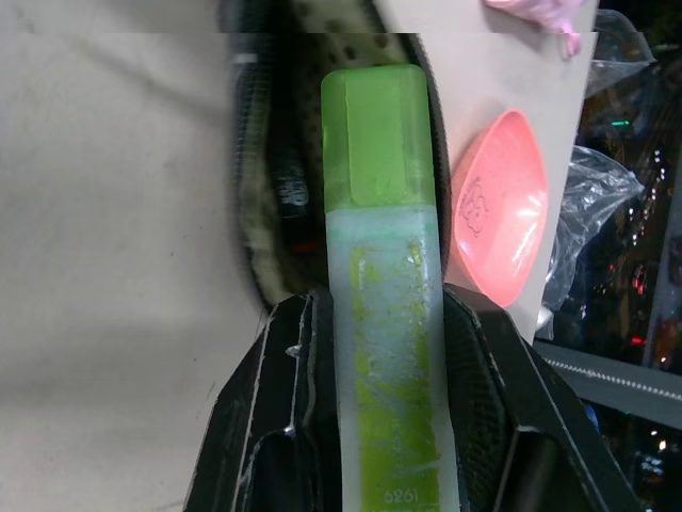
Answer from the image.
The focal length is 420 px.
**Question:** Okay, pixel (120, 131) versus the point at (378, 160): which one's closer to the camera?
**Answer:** point at (378, 160)

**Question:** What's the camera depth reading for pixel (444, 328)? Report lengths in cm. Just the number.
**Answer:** 8.7

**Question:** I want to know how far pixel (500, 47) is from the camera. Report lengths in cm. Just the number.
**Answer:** 40.5

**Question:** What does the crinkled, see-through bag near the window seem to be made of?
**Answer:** It seems to be made of thin, clear plastic.

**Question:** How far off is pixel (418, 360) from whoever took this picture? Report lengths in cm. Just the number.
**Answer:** 8.4

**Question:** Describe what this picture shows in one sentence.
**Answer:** A black gripper holds a long, worn, translucent item with a green end over an open pouch on a pale surface, with a pink dish to the right and city lights in the dark beyond.

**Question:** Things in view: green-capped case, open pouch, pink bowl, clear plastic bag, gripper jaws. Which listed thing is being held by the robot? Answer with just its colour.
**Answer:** Green

